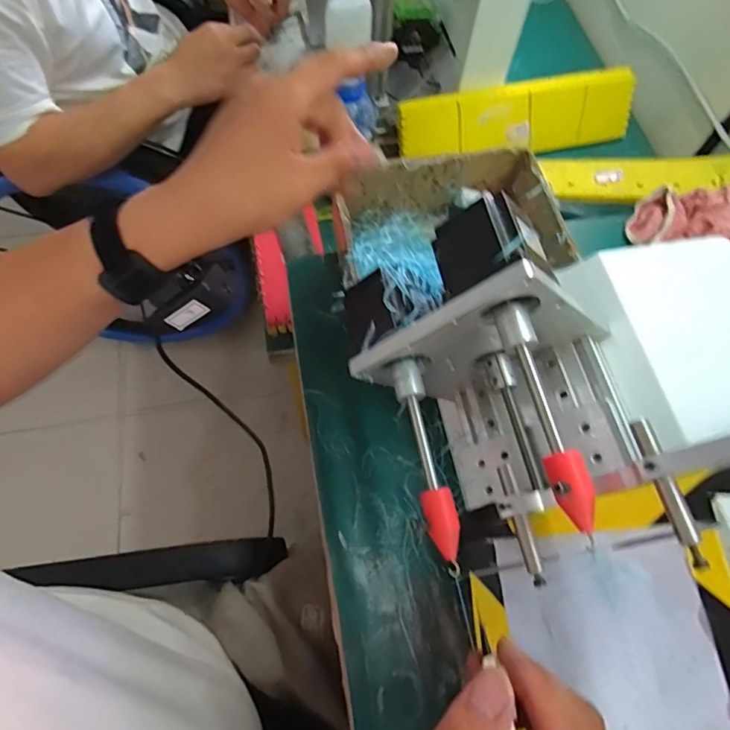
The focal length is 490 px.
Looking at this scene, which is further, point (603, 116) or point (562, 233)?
point (603, 116)

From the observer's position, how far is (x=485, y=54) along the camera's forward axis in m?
0.65

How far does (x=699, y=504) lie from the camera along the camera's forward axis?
0.27m

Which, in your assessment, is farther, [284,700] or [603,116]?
[603,116]

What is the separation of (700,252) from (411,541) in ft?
1.08

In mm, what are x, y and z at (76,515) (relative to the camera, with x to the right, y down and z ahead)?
(-757, 394, 1288)

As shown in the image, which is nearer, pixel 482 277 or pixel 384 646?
pixel 482 277

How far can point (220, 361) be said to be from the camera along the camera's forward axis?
1.20m

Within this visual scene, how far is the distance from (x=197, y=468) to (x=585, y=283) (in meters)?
1.00

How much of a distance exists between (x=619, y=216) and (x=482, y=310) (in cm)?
39.1

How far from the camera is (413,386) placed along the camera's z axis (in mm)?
329

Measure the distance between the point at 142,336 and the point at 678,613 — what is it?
123.6cm

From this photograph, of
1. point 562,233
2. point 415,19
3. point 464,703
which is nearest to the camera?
point 464,703

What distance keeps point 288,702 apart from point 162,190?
0.47 meters

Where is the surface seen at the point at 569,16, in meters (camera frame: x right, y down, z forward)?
(0.391, -0.666, 0.938)

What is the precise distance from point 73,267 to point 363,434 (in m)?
0.26

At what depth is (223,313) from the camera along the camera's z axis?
4.051 feet

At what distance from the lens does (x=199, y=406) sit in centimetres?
121.5

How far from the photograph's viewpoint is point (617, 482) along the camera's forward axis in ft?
0.88

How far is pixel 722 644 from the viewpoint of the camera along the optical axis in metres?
0.26

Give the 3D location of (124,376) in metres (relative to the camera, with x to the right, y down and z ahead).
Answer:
(-0.625, 0.030, 1.277)

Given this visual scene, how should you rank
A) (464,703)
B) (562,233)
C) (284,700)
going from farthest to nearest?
(284,700) > (562,233) > (464,703)

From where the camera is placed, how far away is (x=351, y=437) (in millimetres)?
448
